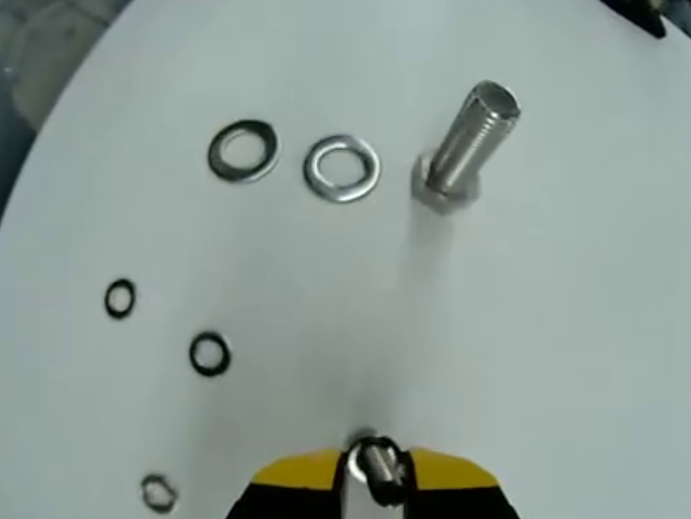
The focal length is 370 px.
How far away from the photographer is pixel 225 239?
158mm

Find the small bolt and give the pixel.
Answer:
(383, 467)

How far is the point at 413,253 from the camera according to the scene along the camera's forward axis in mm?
162

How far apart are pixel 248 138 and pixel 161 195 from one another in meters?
0.051

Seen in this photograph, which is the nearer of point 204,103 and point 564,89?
point 204,103

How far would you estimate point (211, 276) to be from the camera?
154 millimetres

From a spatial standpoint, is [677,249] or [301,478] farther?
[677,249]

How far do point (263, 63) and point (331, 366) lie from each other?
16.8 cm

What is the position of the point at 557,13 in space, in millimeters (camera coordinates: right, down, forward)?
(184, -227, 235)

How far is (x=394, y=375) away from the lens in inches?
5.77

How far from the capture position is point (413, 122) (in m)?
0.182

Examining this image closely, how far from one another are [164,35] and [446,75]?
0.615ft

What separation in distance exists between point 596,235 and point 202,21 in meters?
0.281

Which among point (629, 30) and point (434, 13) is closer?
point (434, 13)

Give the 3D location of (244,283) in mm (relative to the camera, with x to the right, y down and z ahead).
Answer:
(-43, 10, 154)

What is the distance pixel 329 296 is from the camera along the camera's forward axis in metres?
0.154

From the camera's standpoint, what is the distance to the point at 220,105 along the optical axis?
179 millimetres

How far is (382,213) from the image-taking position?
0.166 metres
